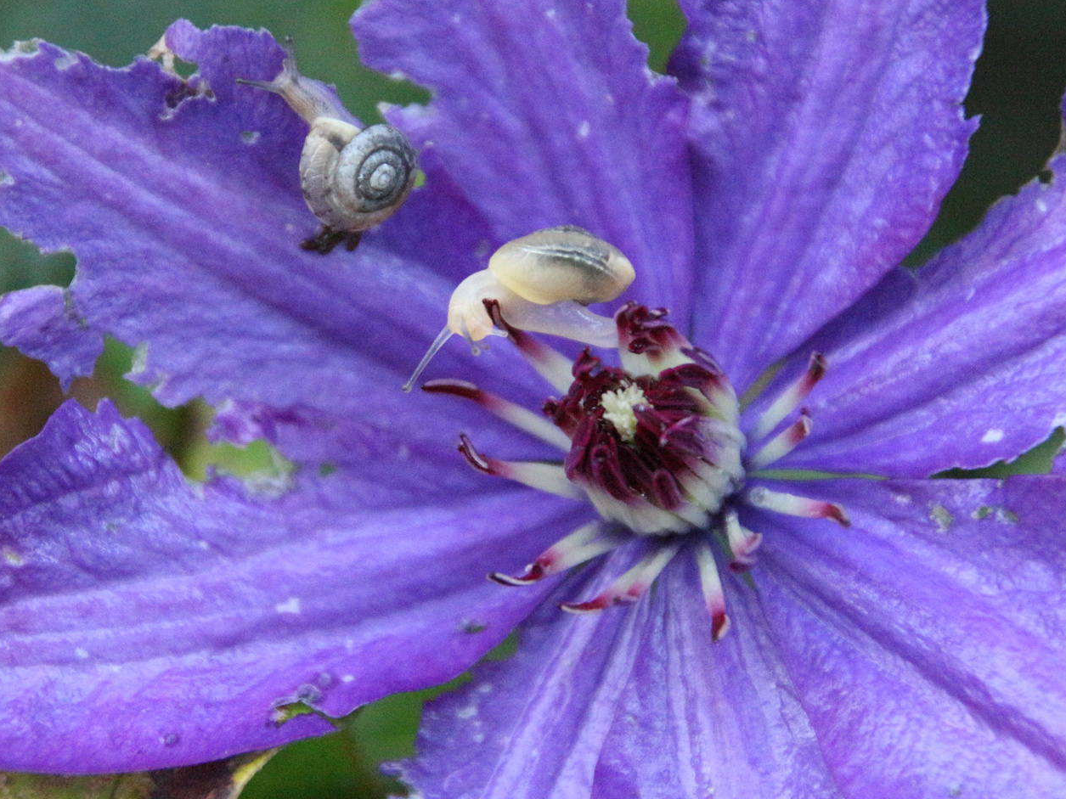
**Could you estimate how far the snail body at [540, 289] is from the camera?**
I'd estimate 6.6 inches.

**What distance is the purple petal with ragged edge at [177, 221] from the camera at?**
That's 6.8 inches.

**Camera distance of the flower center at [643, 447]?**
About 6.8 inches from the camera.

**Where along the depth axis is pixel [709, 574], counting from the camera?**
Looks like 6.8 inches.

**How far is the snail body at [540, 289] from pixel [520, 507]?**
Around 0.8 inches.

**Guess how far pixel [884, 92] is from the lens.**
6.7 inches, roughly.

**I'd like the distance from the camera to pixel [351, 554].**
Roughly 6.8 inches.

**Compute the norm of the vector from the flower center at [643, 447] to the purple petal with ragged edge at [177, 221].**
About 1.5 inches, straight-line.

